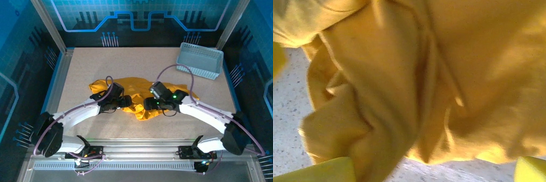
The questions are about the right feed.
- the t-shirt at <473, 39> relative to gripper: Right by 1.4 in, up by 1.2 in, forward by 4.7 in
